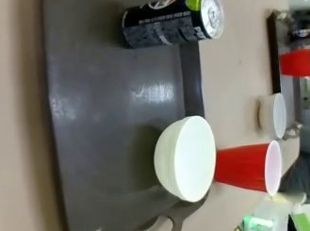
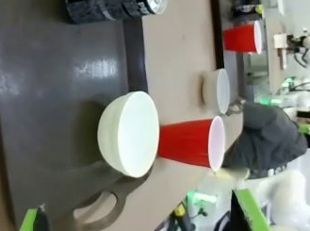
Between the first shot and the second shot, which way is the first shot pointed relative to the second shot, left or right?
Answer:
left
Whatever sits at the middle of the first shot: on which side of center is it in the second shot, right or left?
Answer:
left
